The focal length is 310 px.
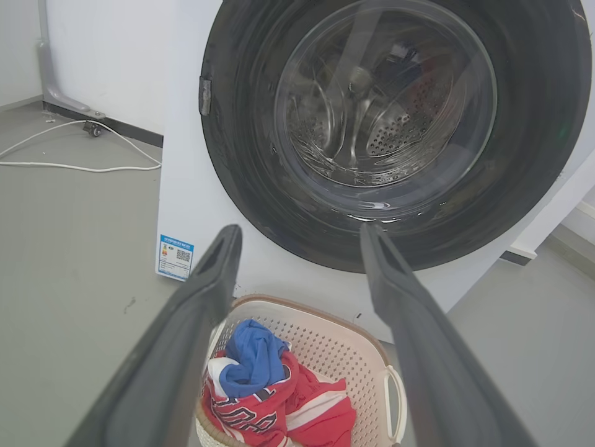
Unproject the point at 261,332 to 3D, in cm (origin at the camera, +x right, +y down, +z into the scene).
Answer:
(-5.6, 16.9, 48.1)

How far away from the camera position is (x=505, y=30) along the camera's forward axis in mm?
325

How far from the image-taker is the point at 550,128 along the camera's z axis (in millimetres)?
362

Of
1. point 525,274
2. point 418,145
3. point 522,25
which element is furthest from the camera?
point 525,274

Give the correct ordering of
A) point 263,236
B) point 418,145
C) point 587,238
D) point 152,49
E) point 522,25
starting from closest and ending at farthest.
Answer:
point 522,25 → point 418,145 → point 263,236 → point 152,49 → point 587,238

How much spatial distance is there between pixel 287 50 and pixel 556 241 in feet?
5.616

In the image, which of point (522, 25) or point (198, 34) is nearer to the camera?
point (522, 25)

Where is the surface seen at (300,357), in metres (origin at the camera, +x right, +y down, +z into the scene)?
(0.006, 0.265, 0.611)

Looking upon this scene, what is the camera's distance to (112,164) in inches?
39.03

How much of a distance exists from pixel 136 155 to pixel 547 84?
3.728 ft

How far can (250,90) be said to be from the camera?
410 millimetres

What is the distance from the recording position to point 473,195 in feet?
1.445

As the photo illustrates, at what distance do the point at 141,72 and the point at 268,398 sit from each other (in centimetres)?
106.5

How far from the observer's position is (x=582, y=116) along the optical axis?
340mm

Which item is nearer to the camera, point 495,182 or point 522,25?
point 522,25

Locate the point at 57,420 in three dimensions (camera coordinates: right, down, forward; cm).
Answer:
(-36.0, 29.6, 45.2)

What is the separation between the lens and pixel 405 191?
0.518 meters

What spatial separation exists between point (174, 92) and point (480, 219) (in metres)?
0.489

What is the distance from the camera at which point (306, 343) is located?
23.44 inches

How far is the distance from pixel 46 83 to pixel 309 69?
1.112 metres

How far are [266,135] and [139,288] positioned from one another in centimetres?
45.4

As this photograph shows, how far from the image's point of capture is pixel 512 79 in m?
0.355

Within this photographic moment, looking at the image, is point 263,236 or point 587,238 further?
point 587,238
